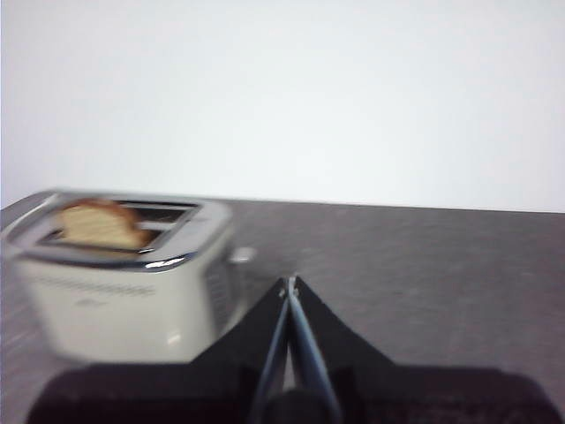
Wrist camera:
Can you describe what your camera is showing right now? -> A cream toaster with a piece of bread in its slot sits on a dark surface against a plain white background, with my dark gripper in the foreground.
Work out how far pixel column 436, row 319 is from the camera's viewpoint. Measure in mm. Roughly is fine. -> about 539 mm
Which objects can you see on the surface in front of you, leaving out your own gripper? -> a toaster and bread
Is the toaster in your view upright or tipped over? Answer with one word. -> upright
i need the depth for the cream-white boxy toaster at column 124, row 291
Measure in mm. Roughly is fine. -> about 435 mm
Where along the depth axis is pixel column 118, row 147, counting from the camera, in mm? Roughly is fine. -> about 964 mm
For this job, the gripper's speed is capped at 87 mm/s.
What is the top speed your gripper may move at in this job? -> 87 mm/s
